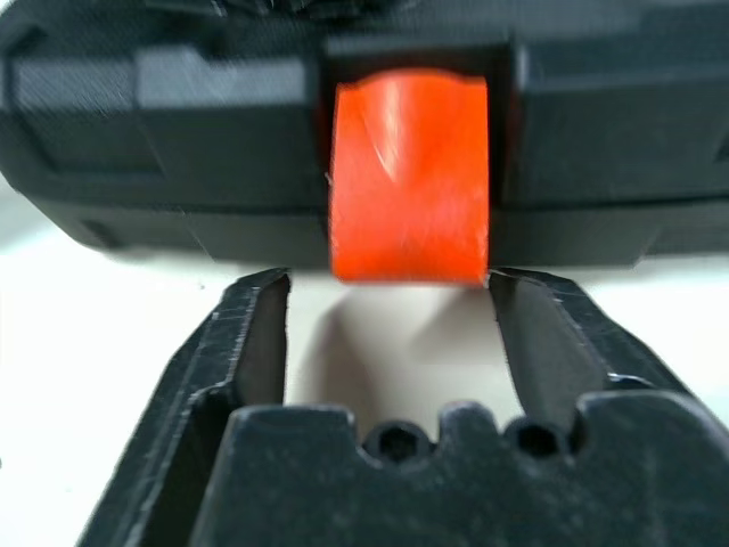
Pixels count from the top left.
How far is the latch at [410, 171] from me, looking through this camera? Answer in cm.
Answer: approximately 7.7 cm
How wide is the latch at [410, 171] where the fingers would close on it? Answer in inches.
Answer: approximately 1.1 in
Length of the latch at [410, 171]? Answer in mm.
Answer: approximately 38 mm
